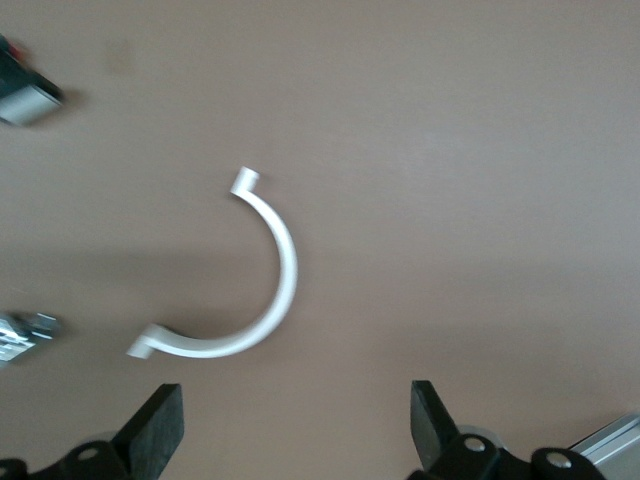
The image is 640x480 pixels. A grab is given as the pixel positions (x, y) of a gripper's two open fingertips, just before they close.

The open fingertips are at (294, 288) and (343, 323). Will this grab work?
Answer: No

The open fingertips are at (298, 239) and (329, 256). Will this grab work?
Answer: No

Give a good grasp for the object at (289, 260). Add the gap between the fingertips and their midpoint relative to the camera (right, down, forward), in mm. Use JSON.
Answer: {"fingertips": [[260, 298], [291, 316]], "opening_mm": 34, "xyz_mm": [-45, 61, 370]}

